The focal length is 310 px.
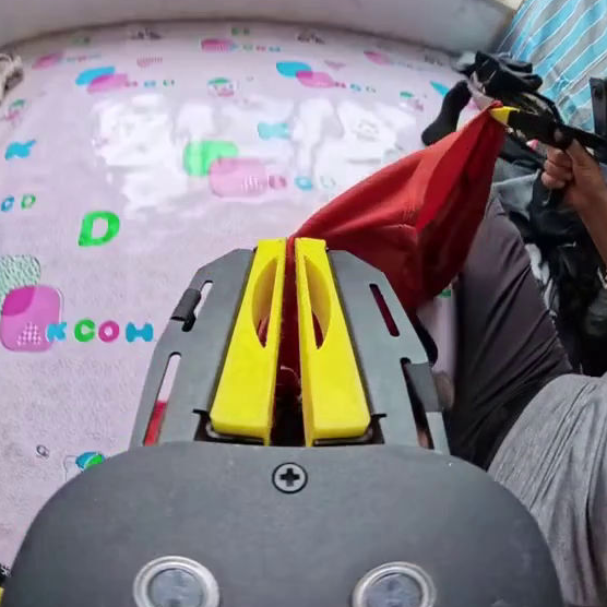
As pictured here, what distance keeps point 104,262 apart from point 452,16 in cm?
174.6

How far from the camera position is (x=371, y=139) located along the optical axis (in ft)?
2.29

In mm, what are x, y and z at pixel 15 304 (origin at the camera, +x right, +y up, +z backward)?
(-468, -25, -370)

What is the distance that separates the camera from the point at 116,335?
1.318 ft

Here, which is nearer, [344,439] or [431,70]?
[344,439]

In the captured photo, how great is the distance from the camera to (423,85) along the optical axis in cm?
91.6

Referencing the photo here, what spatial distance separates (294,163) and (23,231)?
0.57 m

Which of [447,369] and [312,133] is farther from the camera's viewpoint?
[312,133]

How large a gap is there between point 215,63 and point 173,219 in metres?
0.61

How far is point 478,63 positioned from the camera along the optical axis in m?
0.92

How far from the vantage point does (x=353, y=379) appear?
76 mm

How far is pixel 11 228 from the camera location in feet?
1.33

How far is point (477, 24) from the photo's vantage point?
987mm

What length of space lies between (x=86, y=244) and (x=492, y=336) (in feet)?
2.27

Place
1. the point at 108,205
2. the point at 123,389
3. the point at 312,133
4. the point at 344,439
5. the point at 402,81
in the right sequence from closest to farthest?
the point at 344,439 < the point at 123,389 < the point at 108,205 < the point at 312,133 < the point at 402,81

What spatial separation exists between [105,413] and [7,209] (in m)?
0.46

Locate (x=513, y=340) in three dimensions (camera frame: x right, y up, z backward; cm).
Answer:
(32.9, -6.9, -42.6)

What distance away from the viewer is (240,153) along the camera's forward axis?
58.4 cm

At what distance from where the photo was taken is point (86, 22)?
0.67 m

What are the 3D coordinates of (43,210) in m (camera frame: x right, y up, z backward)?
(-0.497, 0.156, -0.436)

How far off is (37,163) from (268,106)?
0.58 meters

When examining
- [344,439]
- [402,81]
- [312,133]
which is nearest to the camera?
[344,439]

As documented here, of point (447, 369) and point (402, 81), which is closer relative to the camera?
point (447, 369)
